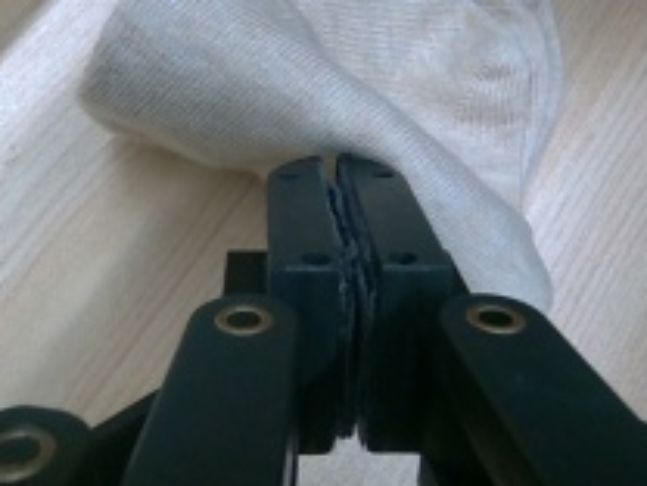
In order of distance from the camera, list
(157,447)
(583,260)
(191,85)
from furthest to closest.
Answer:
(583,260) → (191,85) → (157,447)

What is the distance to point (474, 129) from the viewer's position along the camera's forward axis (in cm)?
13.2

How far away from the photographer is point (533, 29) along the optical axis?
0.13 metres

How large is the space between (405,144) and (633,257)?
0.08m

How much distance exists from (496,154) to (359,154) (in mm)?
44

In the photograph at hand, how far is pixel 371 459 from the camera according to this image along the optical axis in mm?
139

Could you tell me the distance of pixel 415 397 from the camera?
80mm

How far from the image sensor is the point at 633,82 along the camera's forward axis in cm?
16.9

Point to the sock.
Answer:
(353, 70)

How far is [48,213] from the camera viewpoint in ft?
0.44

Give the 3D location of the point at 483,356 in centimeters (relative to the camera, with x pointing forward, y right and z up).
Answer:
(6.5, 1.5, -1.1)

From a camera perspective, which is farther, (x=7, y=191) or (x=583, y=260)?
(x=583, y=260)

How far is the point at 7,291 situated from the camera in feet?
0.42

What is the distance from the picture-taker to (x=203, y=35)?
96mm

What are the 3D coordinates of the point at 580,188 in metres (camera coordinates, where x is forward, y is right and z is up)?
(0.161, 0.059, 0.013)

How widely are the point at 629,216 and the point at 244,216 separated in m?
0.09

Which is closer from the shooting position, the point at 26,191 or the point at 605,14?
the point at 26,191

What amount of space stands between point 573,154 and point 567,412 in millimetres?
116
